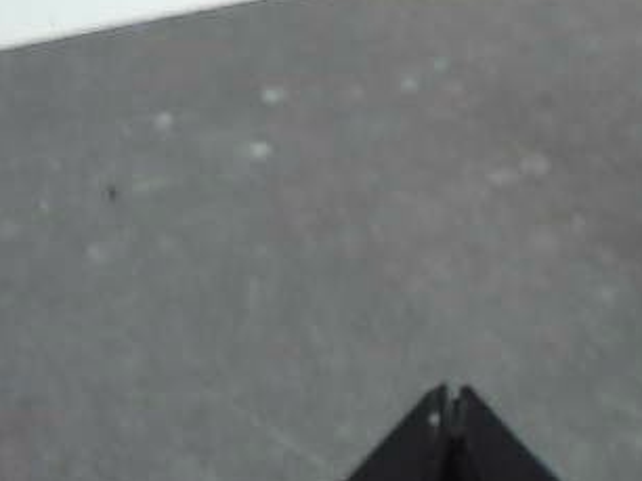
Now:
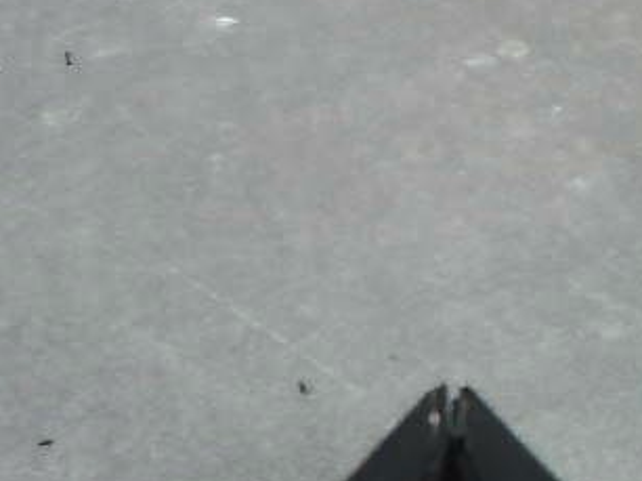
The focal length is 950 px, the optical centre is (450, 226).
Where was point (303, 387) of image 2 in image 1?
out of view
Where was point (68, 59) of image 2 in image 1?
[112, 194]
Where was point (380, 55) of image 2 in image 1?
[408, 176]
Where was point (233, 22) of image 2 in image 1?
[268, 150]
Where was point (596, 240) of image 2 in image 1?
[624, 350]
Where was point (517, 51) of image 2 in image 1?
[538, 166]
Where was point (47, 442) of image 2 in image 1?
out of view
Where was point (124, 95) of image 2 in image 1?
[166, 226]
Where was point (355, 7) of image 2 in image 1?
[382, 130]
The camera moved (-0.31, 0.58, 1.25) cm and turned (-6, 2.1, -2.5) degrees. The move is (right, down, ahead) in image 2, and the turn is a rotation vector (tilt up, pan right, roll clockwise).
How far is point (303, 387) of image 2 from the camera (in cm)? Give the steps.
Same point in image 1: out of view, so can't triangulate
Depth ≈ 28.2 cm
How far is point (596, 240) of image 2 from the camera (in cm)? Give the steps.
Same point in image 1: (624, 350)
Lens distortion: small
Without the rotation = (624, 350) rotated by (6, -2.1, 2.5) degrees = (584, 256)
Shift in y = 256 - 240 = 16 px
Pixels from centre = 256 - 226 = 30 px
Depth = (focal length * move down - pixels from centre * move ahead) / shift = (950 * 0.58 - 30 * 1.25) / 16 = (551 - 37.5) / 16 = 513.5 / 16 = 32.1 cm
